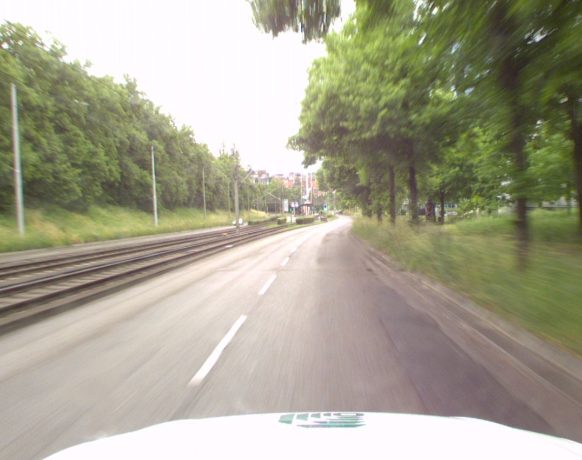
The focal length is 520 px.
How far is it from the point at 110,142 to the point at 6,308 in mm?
50019

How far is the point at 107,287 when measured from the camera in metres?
13.1

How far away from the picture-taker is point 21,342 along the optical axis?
23.3 feet

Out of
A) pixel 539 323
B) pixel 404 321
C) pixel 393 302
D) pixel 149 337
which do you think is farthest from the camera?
pixel 393 302

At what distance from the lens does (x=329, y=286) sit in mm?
11762

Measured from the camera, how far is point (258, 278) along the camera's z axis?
44.1ft

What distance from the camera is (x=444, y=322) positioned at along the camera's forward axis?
7.56 meters

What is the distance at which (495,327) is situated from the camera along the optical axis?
258 inches

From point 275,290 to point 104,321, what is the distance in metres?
3.71

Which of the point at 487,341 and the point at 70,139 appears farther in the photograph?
the point at 70,139

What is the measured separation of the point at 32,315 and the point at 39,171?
3964cm

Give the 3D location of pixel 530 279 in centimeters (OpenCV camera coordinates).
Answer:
(312, 63, 667)

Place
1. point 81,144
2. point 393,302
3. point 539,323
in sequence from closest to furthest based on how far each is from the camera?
point 539,323 < point 393,302 < point 81,144

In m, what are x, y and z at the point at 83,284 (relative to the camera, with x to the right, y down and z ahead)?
(-5.47, 1.41, 14.24)

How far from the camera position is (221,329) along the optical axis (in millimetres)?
7355

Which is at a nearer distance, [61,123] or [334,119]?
[334,119]

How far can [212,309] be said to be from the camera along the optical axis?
9.00 metres

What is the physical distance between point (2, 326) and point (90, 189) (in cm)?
4576

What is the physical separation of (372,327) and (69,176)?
43.9 m

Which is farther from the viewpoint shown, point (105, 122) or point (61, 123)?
point (105, 122)

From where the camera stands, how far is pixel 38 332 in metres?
7.80

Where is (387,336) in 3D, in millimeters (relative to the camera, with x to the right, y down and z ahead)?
(1280, 1358, 6829)

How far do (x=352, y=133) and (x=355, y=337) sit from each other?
1109 centimetres
